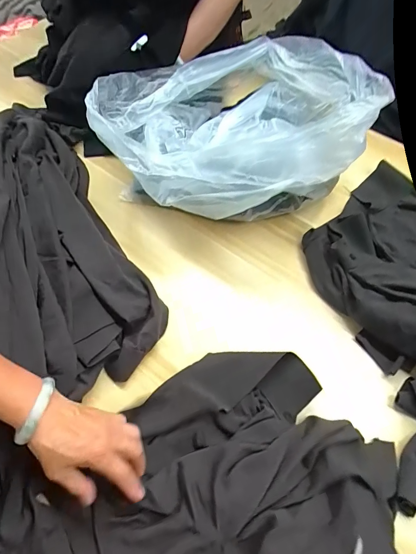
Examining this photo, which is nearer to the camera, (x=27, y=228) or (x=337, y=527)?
(x=337, y=527)

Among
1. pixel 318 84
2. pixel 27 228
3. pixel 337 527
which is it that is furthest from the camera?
pixel 318 84

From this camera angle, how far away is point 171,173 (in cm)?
49.8

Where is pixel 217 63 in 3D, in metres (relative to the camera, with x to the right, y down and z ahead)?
(0.017, -0.362, 0.574)

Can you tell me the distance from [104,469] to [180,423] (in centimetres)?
11.8

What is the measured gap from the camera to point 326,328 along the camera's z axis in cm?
55.4

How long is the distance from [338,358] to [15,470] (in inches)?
18.62

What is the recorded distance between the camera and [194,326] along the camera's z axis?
605 mm

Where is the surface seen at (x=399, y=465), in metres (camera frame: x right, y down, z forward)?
(0.249, 0.246, 0.443)

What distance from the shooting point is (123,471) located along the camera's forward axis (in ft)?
1.248

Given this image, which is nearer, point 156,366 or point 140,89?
point 156,366

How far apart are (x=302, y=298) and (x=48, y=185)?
17.84 inches

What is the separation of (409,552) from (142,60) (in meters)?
0.927

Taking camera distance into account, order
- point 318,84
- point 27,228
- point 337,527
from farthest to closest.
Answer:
point 318,84 > point 27,228 > point 337,527

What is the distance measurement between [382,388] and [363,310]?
0.401 feet

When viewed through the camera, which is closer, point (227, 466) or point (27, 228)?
point (227, 466)

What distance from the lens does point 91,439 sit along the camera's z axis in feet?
1.192

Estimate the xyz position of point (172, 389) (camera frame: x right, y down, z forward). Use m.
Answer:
(-0.051, 0.160, 0.480)

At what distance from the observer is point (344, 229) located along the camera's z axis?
1.991ft

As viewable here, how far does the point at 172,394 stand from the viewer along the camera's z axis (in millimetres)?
474

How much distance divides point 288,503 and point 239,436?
3.59 inches

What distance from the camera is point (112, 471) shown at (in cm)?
36.9

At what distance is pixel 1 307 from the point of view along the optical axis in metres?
0.458
